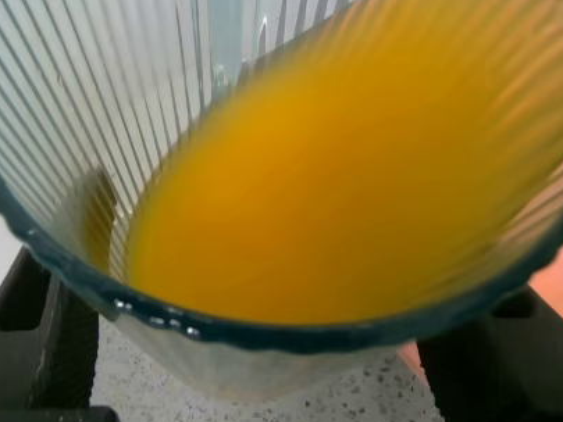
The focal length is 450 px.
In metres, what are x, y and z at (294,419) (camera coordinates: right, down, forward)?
(0.005, 0.106, 0.232)

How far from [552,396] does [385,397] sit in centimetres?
15.7

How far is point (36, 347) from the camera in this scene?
0.068 metres

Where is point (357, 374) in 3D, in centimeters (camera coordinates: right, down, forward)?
(3.6, 7.9, 22.6)

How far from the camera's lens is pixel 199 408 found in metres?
0.260

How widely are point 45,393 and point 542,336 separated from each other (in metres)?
0.080

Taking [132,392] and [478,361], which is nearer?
[478,361]

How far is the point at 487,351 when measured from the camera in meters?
0.081

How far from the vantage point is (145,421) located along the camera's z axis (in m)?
0.272

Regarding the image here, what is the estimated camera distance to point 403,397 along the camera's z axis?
0.704 ft

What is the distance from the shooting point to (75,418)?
0.058m

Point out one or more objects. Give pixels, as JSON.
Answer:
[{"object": "liquid", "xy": [357, 176]}, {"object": "cup", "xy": [93, 78]}]

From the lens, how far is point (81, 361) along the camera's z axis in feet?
0.267

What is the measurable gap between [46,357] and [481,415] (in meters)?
0.074

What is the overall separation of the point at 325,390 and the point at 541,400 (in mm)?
171

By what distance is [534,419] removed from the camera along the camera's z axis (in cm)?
7.1
